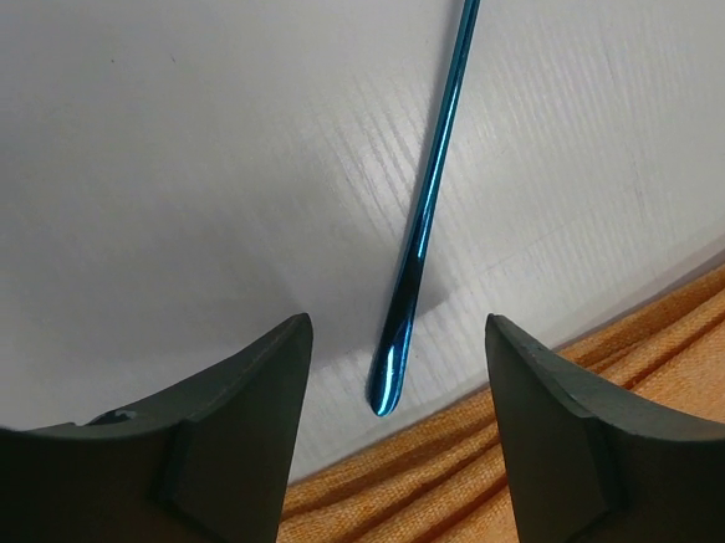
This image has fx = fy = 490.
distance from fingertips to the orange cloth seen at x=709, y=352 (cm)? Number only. 12.6
